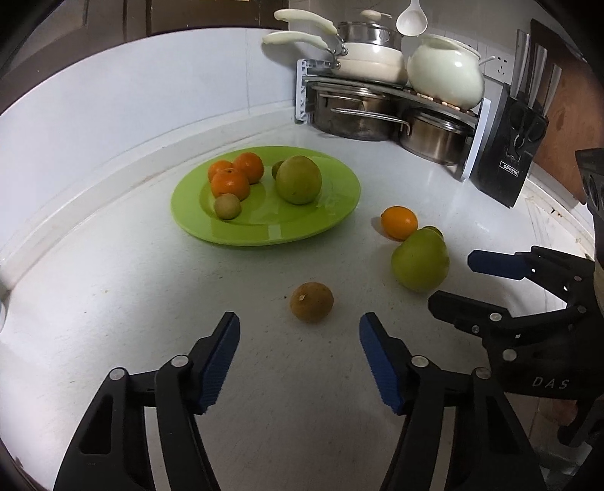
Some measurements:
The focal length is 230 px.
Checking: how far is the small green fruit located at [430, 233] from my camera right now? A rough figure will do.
0.16 m from the camera.
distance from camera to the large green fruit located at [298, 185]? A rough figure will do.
I'd say 0.22 m.
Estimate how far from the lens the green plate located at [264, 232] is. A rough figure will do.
It's 0.20 m away.
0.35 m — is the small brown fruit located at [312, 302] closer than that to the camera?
yes
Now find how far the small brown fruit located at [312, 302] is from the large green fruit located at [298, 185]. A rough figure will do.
About 0.13 m.
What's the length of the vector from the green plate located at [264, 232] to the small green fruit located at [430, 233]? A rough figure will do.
About 0.14 m.
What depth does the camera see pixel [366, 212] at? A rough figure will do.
The depth is 0.25 m.
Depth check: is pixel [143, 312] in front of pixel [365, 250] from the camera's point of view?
yes
